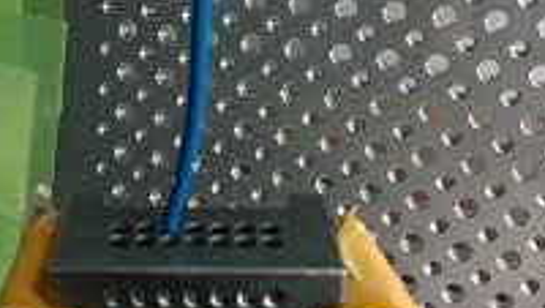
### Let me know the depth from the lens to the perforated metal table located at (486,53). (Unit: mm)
~347 mm

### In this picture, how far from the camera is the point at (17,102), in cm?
~40.2 cm

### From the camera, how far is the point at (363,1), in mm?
~352 mm

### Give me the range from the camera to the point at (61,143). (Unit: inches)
~15.8 in

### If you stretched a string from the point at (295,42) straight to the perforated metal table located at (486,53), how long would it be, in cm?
~7.9 cm

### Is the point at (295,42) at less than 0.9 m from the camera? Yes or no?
yes

